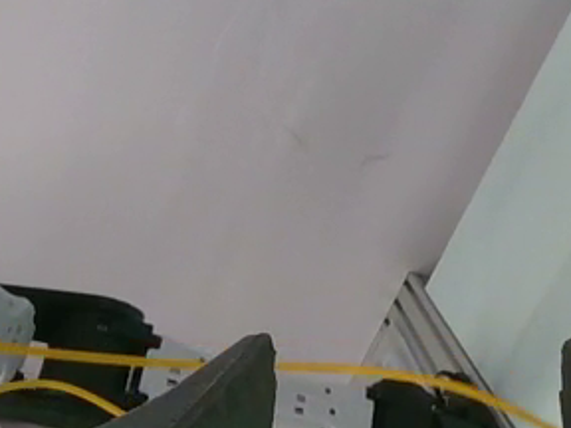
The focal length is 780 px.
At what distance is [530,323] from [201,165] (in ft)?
1.344

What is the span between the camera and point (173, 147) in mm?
897

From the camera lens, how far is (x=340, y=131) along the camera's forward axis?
915mm

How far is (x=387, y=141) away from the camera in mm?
926

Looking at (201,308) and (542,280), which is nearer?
(542,280)

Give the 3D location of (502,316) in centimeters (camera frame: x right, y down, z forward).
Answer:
(22.4, 10.5, 77.7)

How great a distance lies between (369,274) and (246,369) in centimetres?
88.3

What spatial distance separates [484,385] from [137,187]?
0.441 m

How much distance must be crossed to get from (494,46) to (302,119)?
241 millimetres

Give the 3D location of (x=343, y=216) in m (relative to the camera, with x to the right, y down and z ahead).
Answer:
(0.074, 0.004, 0.959)

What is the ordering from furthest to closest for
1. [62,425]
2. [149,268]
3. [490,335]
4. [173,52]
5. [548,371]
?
[149,268]
[173,52]
[490,335]
[548,371]
[62,425]

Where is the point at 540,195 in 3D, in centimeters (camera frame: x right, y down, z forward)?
(26.6, -2.1, 78.4)

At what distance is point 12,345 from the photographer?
1.793ft

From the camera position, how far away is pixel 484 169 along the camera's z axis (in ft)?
3.134

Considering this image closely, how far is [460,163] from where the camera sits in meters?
0.947

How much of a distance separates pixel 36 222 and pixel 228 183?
0.697 ft

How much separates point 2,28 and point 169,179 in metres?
0.221

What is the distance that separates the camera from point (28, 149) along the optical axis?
2.887ft

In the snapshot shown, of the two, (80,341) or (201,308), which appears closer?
(80,341)

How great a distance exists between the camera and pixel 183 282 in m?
0.963

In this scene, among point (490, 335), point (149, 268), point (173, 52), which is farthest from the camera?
point (149, 268)

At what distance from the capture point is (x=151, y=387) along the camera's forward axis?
0.599 meters

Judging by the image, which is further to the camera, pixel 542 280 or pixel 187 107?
pixel 187 107
